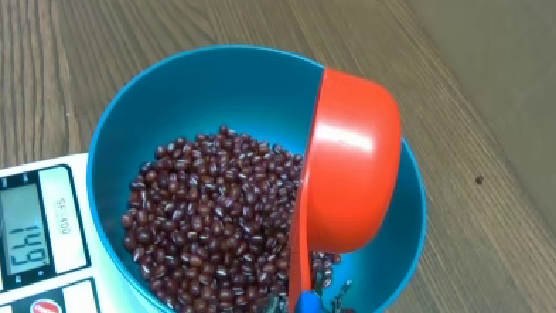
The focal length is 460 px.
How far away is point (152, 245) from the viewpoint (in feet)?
0.785

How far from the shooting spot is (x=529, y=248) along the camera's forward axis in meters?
0.387

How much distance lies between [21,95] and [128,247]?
0.173 metres

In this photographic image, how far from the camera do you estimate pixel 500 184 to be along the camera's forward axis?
420 mm

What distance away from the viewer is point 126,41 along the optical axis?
0.390 meters

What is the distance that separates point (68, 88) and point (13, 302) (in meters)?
0.161

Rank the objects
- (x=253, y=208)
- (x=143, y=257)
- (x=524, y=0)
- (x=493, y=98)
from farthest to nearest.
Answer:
(x=493, y=98)
(x=524, y=0)
(x=253, y=208)
(x=143, y=257)

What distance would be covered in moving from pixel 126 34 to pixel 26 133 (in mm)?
120

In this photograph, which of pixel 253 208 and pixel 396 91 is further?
pixel 396 91

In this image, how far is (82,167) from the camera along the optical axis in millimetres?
294

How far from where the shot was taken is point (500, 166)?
1.427 ft

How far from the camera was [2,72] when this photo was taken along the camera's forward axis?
1.121 feet

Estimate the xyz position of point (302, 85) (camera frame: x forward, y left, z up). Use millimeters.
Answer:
(287, -16, 44)

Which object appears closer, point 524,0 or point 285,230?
point 285,230

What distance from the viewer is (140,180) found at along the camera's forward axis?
255mm

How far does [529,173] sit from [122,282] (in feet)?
1.209

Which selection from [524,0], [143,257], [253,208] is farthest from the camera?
[524,0]

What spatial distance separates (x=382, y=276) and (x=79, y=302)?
0.161 m

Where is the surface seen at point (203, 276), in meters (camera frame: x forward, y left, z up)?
(0.235, 0.037, -0.061)

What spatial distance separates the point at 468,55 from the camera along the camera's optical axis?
47.4 centimetres

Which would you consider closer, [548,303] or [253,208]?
[253,208]

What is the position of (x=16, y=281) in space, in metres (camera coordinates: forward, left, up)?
(0.254, 0.137, -0.066)

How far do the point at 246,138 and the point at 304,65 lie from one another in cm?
6.2
